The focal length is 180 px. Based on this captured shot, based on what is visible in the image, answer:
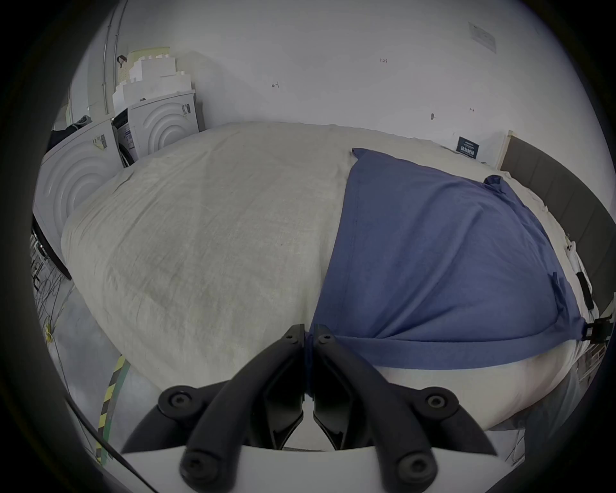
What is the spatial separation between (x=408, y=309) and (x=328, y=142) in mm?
503

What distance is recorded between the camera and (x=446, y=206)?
22.6 centimetres

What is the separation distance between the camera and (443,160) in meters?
0.491

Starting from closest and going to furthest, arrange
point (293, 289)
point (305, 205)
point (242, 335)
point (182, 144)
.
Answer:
point (242, 335) → point (293, 289) → point (305, 205) → point (182, 144)

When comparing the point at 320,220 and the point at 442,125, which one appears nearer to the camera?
the point at 320,220

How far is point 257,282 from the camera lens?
0.152 metres

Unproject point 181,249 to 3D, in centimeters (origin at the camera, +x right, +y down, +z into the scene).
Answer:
(-14.6, 0.3, 17.6)

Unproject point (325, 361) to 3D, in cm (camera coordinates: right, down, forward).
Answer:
(0.8, 5.3, 7.3)

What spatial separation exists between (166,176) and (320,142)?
0.428 meters

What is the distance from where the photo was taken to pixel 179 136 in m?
0.843

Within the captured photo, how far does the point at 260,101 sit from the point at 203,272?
126.2cm

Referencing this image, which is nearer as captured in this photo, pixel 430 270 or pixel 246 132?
pixel 430 270

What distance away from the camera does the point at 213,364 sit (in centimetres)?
10.1

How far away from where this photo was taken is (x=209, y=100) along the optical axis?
93.0 cm

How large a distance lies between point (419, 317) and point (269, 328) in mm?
119

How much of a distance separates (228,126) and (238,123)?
162 millimetres

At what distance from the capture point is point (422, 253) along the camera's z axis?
167 mm

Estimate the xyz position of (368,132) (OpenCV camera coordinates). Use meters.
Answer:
(0.281, -0.535, 0.713)

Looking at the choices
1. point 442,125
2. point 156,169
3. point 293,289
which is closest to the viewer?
point 293,289

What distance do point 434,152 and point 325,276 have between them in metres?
0.764

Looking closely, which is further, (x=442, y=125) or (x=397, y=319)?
(x=442, y=125)

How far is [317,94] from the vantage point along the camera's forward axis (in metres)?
0.835

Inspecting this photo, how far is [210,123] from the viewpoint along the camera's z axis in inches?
41.86
